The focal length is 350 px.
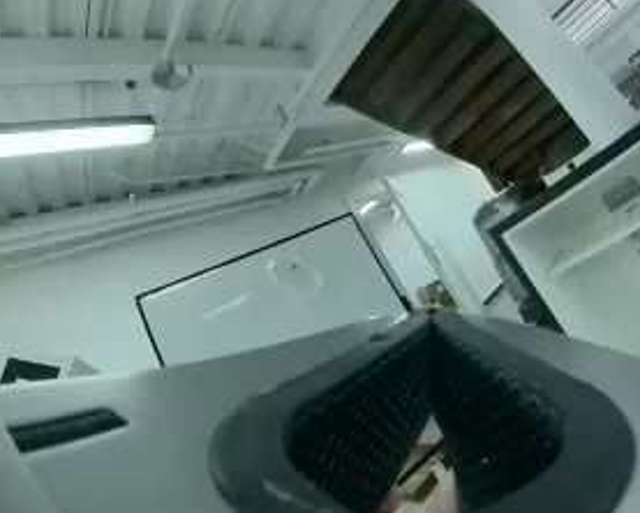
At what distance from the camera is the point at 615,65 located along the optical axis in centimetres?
350.9

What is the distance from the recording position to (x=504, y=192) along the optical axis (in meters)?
2.400

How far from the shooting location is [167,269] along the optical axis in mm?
3136

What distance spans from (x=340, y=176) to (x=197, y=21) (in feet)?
8.209

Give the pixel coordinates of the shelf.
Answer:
(629, 222)

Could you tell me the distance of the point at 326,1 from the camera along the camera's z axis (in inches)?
69.13

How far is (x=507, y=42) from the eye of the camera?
6.362ft

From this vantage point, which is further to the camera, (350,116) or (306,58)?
(350,116)

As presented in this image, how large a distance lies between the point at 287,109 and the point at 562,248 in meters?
2.274

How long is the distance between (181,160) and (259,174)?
741 millimetres

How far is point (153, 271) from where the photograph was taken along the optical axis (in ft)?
10.170

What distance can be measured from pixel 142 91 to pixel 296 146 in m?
1.374

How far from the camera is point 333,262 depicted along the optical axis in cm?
192.8

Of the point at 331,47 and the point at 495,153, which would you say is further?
the point at 495,153

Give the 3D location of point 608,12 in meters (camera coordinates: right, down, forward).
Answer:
(4.303, -3.534, 3.172)

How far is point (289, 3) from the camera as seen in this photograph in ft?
5.584

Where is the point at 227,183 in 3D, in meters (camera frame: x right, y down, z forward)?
(-0.845, -0.620, 3.214)

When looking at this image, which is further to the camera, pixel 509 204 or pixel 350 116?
pixel 350 116
